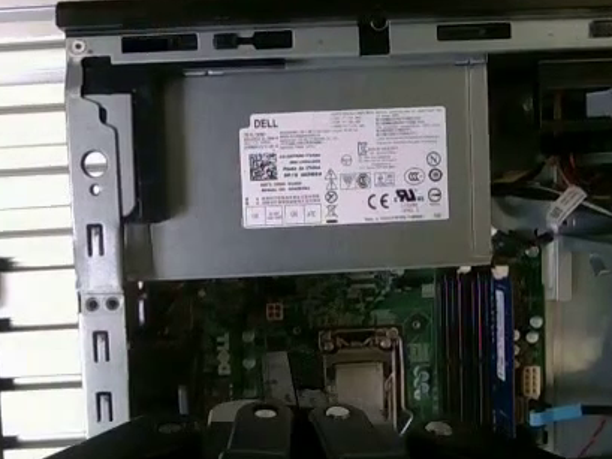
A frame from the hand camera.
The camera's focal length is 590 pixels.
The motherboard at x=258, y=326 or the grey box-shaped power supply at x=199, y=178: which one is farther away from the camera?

the motherboard

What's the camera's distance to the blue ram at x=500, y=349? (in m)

about 0.366 m

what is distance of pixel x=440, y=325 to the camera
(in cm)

about 37.9 cm

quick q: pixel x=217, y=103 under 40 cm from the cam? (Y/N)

Y

